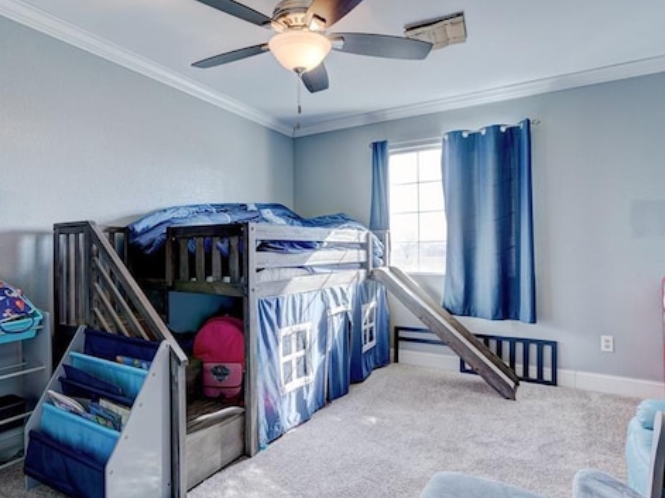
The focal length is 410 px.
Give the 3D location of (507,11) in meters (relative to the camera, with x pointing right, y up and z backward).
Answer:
(0.99, 1.35, -2.43)

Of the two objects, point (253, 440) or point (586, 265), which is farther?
point (586, 265)

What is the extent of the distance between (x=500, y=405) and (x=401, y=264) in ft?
5.23

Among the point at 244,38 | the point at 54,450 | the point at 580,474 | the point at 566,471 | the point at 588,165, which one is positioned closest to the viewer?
the point at 580,474

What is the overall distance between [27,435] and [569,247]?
12.6ft

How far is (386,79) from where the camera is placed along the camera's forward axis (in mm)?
3344

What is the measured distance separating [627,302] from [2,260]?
14.0 feet

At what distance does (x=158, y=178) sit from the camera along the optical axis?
308 centimetres

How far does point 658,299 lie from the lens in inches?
127

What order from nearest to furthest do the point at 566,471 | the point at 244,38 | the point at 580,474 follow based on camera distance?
the point at 580,474, the point at 566,471, the point at 244,38

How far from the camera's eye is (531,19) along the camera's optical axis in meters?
2.52

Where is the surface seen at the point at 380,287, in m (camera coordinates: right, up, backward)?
(0.45, -0.37, -3.98)

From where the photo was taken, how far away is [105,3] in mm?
2201

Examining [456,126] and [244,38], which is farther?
[456,126]

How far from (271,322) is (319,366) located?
2.26 feet

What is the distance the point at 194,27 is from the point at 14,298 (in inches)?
72.8

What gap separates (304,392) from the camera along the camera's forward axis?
271 cm

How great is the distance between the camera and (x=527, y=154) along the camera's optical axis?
3.48 metres

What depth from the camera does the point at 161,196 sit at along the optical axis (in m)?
3.11

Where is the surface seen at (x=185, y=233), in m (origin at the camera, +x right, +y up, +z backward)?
(-0.92, 0.10, -2.48)

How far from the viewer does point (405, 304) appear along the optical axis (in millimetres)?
3374

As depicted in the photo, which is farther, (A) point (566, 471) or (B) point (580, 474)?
(A) point (566, 471)

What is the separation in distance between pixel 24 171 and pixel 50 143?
0.78 feet
